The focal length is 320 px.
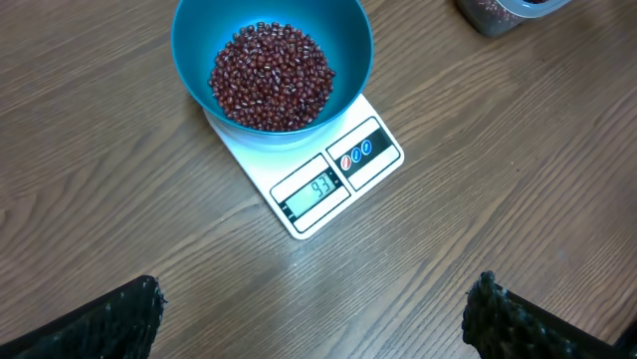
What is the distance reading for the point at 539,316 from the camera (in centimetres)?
6.9

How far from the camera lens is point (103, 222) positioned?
0.313 m

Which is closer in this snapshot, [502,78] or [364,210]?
[364,210]

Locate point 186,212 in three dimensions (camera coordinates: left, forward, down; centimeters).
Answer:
(13.5, 32.5, 3.3)

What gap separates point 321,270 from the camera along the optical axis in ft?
1.093

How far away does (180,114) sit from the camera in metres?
0.344

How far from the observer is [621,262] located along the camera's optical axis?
0.382 metres

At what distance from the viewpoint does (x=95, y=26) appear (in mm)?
350

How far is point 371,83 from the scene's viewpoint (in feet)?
1.257

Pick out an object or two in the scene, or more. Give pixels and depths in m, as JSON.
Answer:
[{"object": "bowl", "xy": [347, 40], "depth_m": 0.310}, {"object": "scale", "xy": [370, 150], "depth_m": 0.347}, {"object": "display", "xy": [320, 187], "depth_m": 0.331}]

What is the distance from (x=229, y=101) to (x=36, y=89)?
210mm

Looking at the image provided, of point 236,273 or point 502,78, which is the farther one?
point 502,78

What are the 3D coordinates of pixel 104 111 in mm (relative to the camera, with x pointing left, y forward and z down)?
(226, 334, -72)

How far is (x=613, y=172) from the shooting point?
1.333 feet

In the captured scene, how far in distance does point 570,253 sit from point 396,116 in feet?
0.856

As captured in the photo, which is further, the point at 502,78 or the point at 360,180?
the point at 502,78

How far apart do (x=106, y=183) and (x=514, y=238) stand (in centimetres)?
44.5

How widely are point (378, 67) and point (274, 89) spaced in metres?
0.147
